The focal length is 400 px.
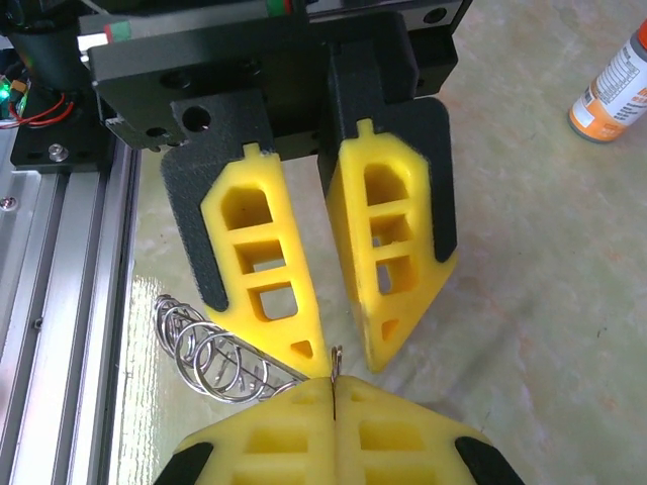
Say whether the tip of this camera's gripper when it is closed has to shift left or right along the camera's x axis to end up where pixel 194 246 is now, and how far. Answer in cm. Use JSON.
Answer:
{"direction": "left", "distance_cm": 3.2}

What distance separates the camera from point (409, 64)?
9.2 centimetres

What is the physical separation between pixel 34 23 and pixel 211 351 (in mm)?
249

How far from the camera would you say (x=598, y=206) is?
34.5cm

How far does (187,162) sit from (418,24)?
0.237ft

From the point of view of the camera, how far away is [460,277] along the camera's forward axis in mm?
298

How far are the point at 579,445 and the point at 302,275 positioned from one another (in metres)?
0.26

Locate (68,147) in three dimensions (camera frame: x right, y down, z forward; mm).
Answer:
(-200, -75, 302)

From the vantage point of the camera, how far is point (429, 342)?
0.891ft

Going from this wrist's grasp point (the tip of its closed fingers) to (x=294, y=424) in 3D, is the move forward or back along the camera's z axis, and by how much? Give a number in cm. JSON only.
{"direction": "back", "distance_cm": 2.2}

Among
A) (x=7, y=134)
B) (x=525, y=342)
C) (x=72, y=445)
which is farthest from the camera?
(x=7, y=134)

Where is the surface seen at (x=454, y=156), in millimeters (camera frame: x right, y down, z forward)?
(116, -79, 354)

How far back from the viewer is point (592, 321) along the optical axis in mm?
292

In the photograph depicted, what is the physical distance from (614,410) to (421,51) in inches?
10.98

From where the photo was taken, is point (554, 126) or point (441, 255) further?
point (554, 126)

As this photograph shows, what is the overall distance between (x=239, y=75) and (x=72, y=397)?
237mm

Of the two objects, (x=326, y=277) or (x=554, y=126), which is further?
(x=554, y=126)

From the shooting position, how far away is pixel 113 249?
281 mm

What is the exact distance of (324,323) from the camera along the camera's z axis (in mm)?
270

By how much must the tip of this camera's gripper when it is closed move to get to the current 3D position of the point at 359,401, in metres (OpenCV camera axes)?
(0.005, -0.005, -0.016)

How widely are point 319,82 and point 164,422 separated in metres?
0.22

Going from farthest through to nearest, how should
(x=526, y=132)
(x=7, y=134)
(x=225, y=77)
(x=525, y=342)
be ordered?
(x=526, y=132) > (x=7, y=134) > (x=525, y=342) > (x=225, y=77)

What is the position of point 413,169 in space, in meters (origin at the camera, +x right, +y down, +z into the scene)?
(0.021, -0.018, 0.095)

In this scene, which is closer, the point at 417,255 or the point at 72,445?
the point at 417,255

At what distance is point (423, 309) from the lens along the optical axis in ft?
0.34

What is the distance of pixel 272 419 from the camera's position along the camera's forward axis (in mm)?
71

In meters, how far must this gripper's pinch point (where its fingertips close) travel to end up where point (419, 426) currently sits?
0.03
